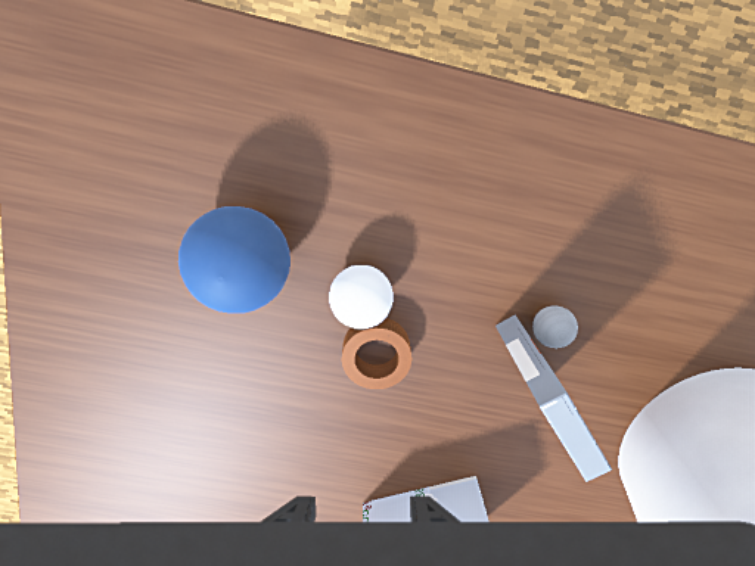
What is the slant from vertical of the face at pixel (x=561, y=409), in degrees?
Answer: 90
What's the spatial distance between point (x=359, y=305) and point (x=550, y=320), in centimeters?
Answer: 13.4
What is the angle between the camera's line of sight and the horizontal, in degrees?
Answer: 68
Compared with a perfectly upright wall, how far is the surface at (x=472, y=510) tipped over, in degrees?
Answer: 0
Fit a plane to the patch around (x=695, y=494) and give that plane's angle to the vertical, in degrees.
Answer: 10
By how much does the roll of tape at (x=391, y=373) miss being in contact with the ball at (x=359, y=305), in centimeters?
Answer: 0.5
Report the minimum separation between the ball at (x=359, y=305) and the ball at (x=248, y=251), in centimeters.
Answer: 2.9
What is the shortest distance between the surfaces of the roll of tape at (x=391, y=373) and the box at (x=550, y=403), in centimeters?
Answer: 6.5
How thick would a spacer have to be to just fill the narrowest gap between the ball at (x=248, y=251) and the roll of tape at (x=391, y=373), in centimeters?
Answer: 6.2
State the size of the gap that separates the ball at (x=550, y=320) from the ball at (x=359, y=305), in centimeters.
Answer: 10.4
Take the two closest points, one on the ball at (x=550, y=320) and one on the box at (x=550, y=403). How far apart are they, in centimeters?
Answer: 0.4
